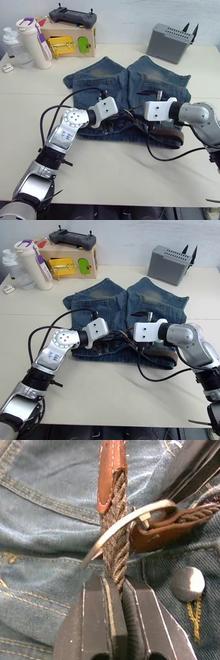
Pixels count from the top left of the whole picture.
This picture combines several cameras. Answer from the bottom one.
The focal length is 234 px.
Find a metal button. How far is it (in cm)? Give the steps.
Position in the image: (188, 583)
Edge pixels: (187, 566), (187, 602)
Apparent span = 602 - 566 = 36 px
Real span ≈ 1.5 cm
Depth = focal length × real span / apparent span = 234 × 1.5 / 36 = 9.8 cm
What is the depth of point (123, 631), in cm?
6.2
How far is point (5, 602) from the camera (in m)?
0.146
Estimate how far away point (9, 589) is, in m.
0.156
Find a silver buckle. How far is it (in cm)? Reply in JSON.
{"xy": [146, 510], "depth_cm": 8.8}
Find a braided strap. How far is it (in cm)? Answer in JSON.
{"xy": [116, 540], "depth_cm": 8.6}
